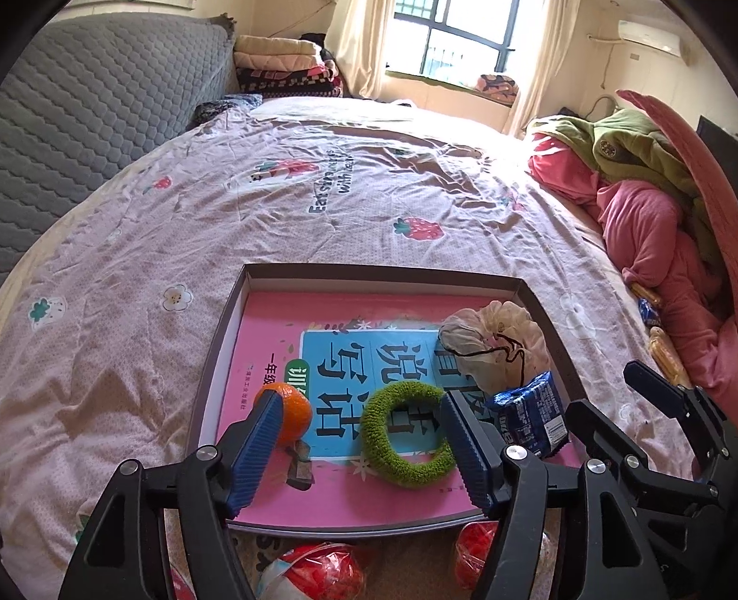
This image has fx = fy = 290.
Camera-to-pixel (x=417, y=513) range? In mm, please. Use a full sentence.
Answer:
Along the camera's viewing axis, pixel (x=417, y=513) is 150 mm out.
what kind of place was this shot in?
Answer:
It was shot in a bedroom, looking across a bed.
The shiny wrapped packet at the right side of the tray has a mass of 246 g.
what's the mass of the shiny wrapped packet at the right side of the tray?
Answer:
Its mass is 246 g.
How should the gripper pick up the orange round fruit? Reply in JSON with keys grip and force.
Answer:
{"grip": "close the jaws on opposite sides around its middle", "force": "gentle, so it doesn't bruise or get squashed"}
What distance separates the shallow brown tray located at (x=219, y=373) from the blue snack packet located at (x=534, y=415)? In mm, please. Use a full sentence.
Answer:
Taking depth into account, the shallow brown tray located at (x=219, y=373) and the blue snack packet located at (x=534, y=415) are 239 mm apart.
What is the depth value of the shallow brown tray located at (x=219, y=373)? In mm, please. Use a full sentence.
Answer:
The estimated depth of the shallow brown tray located at (x=219, y=373) from the camera is 197 mm.
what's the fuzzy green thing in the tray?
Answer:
It's a fuzzy green ring.
